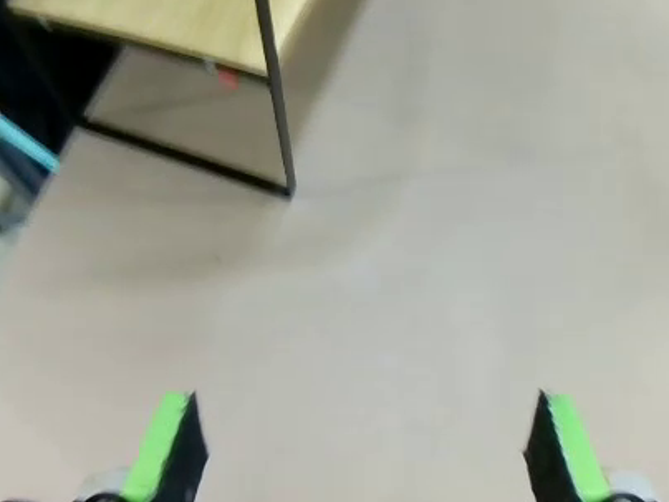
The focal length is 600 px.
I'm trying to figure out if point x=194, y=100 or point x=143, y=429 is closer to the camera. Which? point x=143, y=429
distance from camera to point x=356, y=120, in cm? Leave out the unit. 48.9
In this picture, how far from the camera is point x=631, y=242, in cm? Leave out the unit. 45.2
